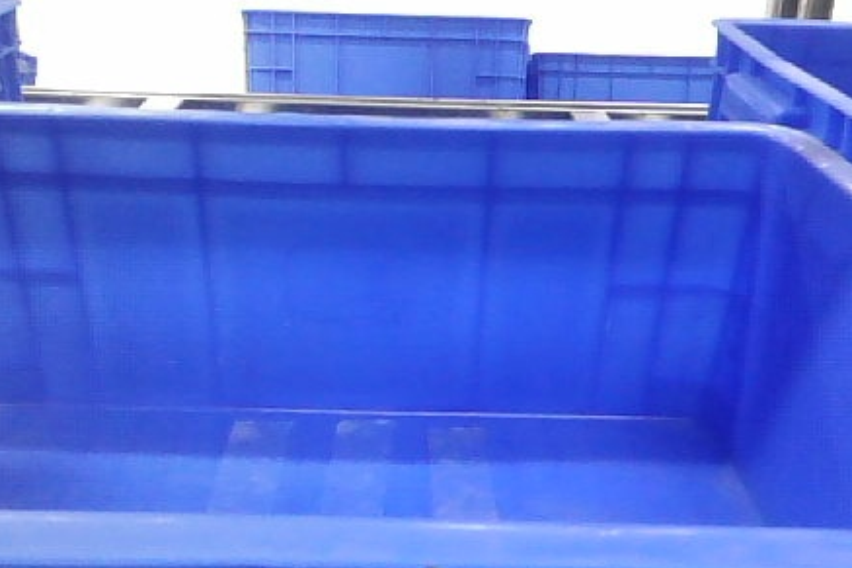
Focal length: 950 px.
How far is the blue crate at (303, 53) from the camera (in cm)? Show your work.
Real size ≈ 36.0 cm
Opposite edges: (247, 51), (527, 60)
Apparent size = sqrt((527 - 247)^2 + (60 - 51)^2) = 280 px
Depth = focal length * real size / apparent size = 950 * 36.0 / 280 = 122.1 cm
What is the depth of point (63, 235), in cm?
45.4
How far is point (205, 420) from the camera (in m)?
0.49
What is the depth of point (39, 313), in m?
0.47
